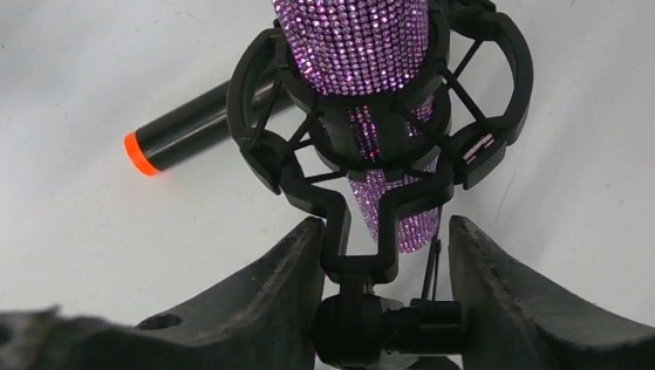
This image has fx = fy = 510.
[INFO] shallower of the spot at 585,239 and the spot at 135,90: The spot at 585,239.
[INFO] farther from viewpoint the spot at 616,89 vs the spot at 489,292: The spot at 616,89.
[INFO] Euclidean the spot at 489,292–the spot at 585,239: 23.7 cm.
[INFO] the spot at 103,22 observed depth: 43.0 cm.
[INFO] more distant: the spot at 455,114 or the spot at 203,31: The spot at 203,31.
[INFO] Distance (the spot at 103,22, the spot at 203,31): 9.0 cm.
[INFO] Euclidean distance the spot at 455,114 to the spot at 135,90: 24.2 cm.
